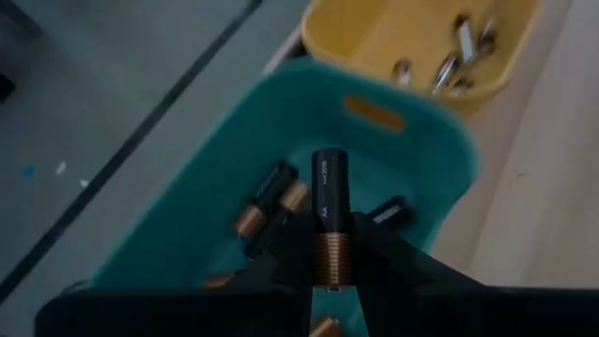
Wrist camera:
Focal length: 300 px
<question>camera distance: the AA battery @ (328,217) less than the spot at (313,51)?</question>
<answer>yep</answer>
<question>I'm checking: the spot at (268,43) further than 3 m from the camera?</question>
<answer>nope</answer>
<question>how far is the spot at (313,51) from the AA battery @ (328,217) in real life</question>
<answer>about 0.088 m</answer>
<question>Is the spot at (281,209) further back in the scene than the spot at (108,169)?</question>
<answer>nope</answer>
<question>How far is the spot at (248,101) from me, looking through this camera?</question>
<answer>about 0.144 m</answer>
